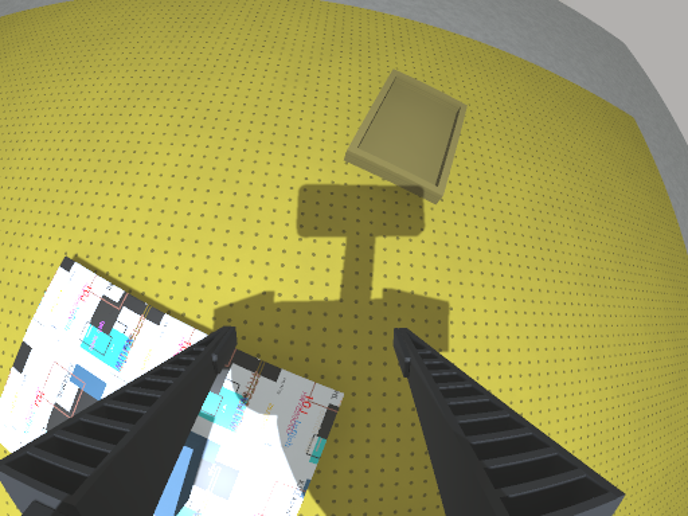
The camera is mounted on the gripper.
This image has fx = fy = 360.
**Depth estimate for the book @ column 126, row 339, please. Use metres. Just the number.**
0.209

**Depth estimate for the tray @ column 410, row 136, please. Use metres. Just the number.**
0.344

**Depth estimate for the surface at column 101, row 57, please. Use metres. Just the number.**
0.313

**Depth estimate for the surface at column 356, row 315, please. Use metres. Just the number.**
0.268

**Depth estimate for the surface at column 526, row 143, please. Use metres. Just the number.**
0.393

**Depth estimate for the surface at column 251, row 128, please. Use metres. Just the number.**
0.312

